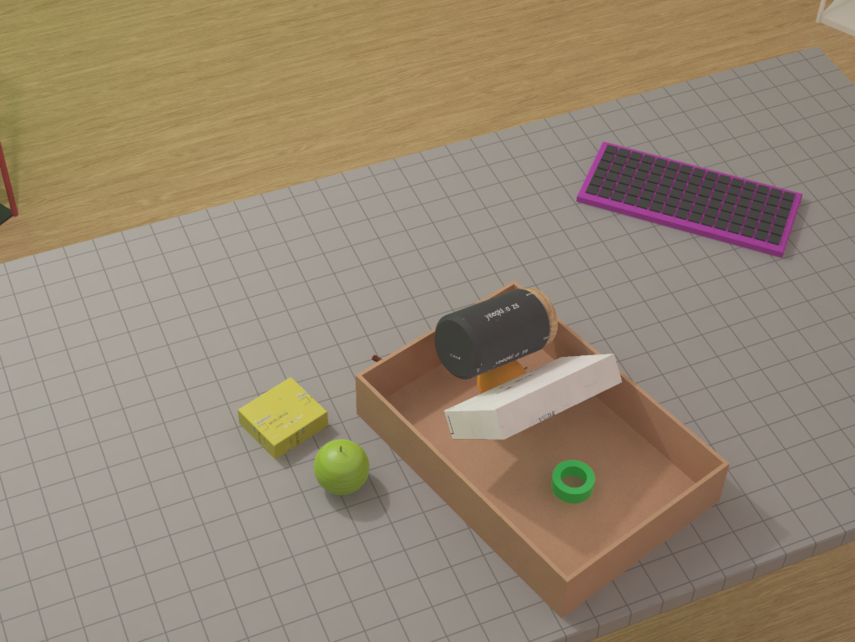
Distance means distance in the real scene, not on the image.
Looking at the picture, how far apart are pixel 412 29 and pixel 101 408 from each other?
1858 mm

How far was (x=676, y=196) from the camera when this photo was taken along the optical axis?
2157 millimetres

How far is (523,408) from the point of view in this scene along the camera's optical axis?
5.708ft

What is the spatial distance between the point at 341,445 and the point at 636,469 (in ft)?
1.203

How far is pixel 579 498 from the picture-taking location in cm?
180.2

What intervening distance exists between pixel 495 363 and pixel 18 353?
2.066 ft

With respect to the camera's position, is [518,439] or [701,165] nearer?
[518,439]

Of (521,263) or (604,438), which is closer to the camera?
(604,438)

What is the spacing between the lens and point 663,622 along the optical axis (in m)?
2.468

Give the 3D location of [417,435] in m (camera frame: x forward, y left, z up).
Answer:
(1.782, 0.011, -0.136)

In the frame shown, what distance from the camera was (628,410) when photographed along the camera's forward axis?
6.154ft

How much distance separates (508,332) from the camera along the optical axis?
181.1cm

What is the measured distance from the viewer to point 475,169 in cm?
221.4

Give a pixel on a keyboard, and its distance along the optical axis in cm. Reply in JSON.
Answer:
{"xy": [690, 199], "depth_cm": 215.4}

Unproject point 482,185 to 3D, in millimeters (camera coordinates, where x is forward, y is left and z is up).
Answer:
(2190, -80, 196)

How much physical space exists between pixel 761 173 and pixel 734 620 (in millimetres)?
752

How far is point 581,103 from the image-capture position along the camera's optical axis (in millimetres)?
3364

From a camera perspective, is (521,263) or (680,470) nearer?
(680,470)

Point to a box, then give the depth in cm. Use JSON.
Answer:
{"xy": [283, 418], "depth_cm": 185.6}
